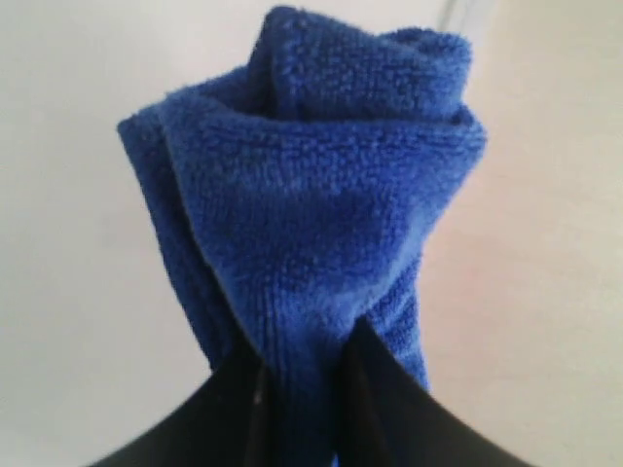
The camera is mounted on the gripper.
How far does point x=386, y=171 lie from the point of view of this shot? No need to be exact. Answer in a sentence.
Relative to the camera, point x=386, y=171 sits at a depth of 8 cm.
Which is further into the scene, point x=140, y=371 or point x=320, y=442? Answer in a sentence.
Between point x=140, y=371 and point x=320, y=442, the more distant from the lens is point x=140, y=371.
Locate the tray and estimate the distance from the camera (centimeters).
I don't see the tray anywhere in the frame.
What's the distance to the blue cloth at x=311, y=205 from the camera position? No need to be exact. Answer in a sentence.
The estimated depth of the blue cloth at x=311, y=205 from the camera is 8 cm.
